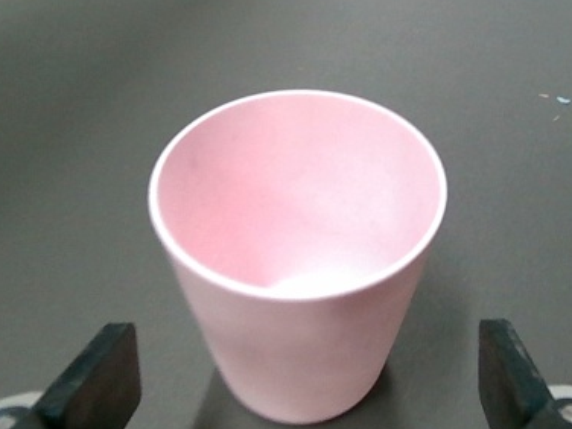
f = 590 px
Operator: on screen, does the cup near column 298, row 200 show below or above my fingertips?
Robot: The cup near column 298, row 200 appears above the fingertips in the frame.
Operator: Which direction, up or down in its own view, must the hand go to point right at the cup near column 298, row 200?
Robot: The gripper should go up.
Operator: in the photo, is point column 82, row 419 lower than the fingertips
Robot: Yes.
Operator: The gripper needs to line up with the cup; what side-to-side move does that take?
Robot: Estimate: 0.6 centimeters left.
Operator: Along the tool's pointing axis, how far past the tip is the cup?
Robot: 3.4 centimeters ahead.
